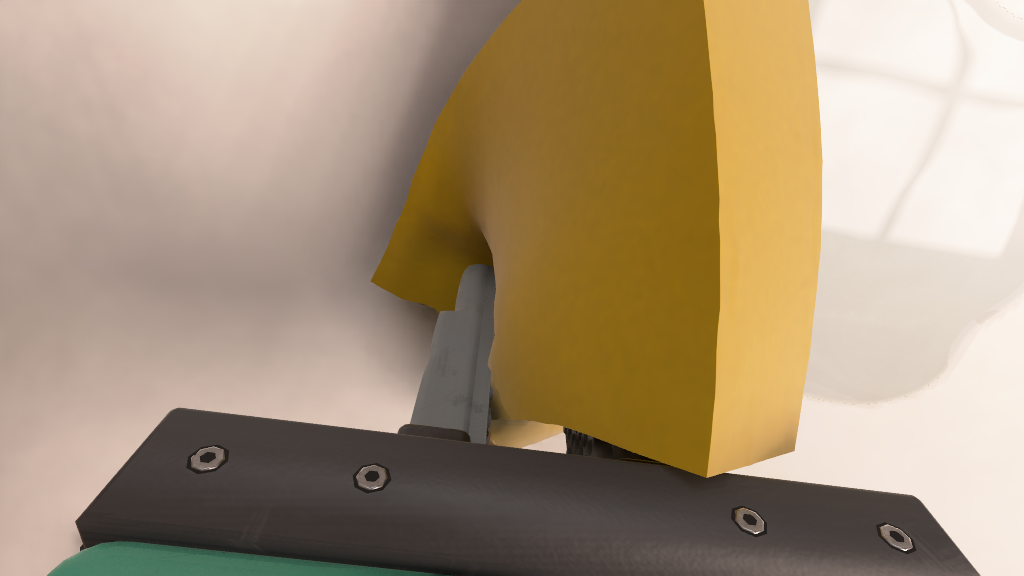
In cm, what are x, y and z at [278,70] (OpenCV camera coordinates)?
(-6.7, -6.2, 15.3)

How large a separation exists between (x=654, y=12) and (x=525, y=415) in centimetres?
7.1

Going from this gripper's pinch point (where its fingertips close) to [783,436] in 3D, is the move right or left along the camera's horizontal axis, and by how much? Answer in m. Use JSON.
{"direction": "right", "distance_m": 0.040}

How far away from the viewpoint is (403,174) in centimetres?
16.6

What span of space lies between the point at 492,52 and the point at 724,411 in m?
0.092

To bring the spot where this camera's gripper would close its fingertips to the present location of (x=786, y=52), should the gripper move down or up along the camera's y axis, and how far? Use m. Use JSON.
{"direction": "up", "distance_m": 0.043}

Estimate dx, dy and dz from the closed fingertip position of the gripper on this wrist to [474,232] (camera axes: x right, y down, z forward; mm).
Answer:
(-15, -19, -14)

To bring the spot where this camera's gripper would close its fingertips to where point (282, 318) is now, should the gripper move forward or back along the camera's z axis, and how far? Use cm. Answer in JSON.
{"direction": "forward", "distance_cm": 2.7}

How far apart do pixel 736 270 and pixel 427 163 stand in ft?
0.304

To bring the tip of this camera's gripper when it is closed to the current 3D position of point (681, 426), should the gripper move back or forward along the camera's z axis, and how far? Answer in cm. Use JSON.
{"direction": "back", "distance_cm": 8.9}

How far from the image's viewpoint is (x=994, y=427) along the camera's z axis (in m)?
0.208

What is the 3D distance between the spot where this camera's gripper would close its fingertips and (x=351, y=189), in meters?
0.066

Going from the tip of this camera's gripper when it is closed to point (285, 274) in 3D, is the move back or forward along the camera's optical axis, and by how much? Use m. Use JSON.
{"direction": "forward", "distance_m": 0.019}

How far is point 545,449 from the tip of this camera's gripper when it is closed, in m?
0.083

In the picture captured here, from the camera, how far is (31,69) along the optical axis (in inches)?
6.07

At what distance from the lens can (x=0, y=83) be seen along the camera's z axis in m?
0.156

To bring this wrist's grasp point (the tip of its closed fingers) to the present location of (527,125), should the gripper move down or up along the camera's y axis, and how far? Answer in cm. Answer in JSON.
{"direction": "up", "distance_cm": 3.8}

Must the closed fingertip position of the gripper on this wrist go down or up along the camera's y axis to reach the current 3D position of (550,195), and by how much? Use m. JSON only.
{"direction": "up", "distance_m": 0.021}

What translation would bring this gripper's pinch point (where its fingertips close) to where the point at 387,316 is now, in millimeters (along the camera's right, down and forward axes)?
(-49, 7, 26)

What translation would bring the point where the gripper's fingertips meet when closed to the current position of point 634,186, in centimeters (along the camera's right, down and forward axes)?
(1.5, -2.0, -7.9)
